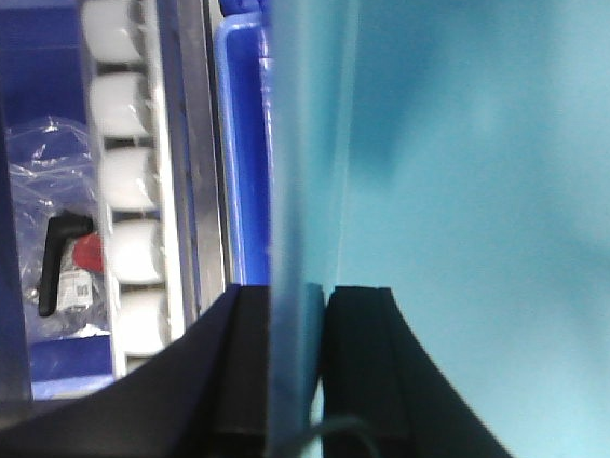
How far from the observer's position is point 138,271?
0.828ft

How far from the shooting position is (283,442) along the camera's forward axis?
0.267 feet

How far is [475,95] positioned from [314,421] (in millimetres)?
126

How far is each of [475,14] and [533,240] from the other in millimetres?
78

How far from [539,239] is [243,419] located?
0.446 feet

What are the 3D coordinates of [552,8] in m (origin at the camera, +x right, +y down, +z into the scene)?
(0.082, -0.073, 0.176)

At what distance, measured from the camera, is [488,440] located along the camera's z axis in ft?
0.24

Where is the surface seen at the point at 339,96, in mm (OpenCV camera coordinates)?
(12, -45, 181)

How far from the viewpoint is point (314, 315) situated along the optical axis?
10.2 cm

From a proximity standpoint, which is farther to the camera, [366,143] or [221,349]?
[366,143]

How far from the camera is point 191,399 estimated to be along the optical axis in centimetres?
7.4

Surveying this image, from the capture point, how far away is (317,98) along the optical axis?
16.4 cm

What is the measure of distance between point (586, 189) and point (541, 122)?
27 mm

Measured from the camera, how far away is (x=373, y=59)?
7.09 inches

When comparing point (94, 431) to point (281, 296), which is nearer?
point (94, 431)

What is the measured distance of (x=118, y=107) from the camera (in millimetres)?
251

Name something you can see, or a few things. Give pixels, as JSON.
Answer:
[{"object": "dark blue bin", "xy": [242, 165]}, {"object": "clear plastic bag", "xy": [55, 167]}]

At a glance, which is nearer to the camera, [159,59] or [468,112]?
[468,112]
